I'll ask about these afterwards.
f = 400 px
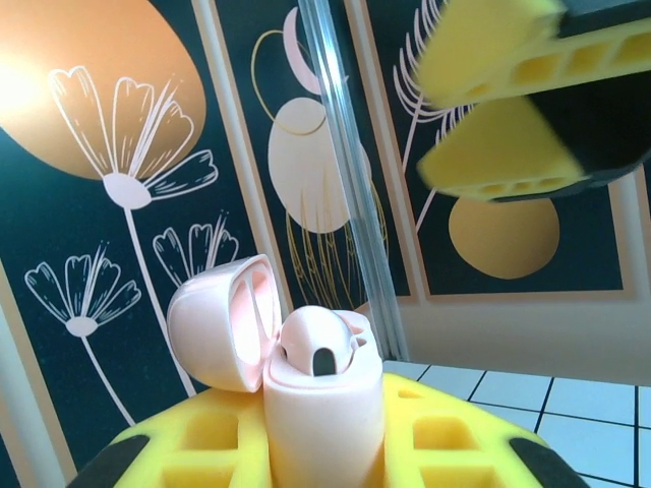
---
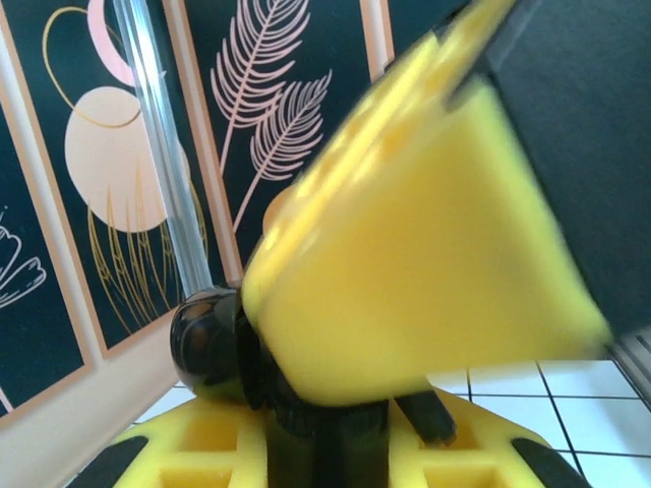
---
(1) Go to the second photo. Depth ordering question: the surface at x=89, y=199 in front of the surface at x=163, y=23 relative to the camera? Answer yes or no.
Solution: Yes
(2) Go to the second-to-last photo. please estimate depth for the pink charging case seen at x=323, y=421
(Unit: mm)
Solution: 63 millimetres
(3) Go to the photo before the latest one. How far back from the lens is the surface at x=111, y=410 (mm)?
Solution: 437 millimetres
